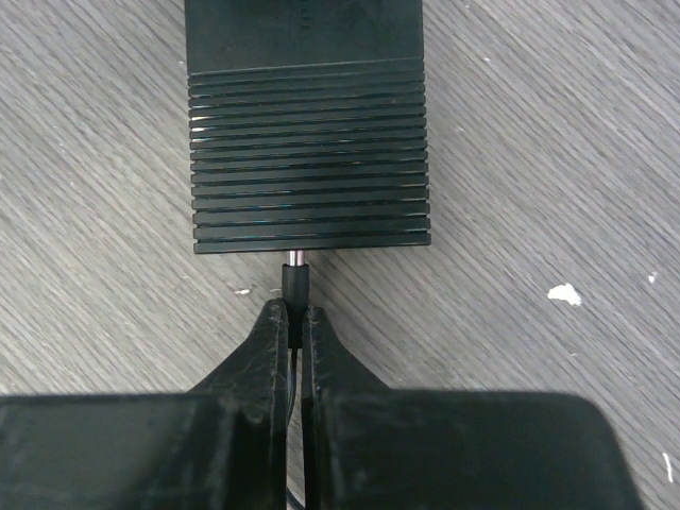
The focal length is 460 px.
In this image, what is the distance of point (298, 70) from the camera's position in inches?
4.74

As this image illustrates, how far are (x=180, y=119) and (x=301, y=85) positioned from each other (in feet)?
0.172

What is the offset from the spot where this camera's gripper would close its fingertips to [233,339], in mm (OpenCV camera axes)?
(-22, 9, 4)

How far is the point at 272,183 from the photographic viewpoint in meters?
0.123

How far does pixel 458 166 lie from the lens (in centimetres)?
15.1

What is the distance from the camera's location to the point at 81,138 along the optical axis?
0.150 meters

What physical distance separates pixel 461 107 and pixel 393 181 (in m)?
0.046

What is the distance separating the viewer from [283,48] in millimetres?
120

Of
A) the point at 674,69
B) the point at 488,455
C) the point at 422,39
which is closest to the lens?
the point at 488,455

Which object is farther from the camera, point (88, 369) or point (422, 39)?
point (88, 369)

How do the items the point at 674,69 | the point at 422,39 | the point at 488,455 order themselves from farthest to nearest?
1. the point at 674,69
2. the point at 422,39
3. the point at 488,455

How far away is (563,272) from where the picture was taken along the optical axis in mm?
152

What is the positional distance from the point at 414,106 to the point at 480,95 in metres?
0.039

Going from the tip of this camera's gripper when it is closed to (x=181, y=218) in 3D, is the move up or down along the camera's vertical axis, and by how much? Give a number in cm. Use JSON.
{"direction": "up", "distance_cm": 3.2}

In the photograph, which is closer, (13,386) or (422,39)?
(422,39)

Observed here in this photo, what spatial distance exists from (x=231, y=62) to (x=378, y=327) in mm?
92

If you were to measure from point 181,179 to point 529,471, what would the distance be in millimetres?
142

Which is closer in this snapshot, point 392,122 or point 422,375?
point 392,122

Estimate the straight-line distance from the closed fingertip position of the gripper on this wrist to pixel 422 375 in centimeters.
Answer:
4.6

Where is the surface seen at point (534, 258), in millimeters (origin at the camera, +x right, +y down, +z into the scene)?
(62, 1, 152)

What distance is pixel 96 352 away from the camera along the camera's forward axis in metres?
0.152

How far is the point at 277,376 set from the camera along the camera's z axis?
3.43 inches

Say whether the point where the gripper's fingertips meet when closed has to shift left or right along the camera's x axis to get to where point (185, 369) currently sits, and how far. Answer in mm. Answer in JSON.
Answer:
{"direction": "left", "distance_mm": 39}

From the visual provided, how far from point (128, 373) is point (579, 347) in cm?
15.1

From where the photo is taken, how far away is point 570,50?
15.0 centimetres

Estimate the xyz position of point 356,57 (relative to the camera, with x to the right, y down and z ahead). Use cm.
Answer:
(0.4, -5.1, 12.1)

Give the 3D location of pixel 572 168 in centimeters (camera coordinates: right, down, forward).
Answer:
(7.3, -2.7, 15.1)
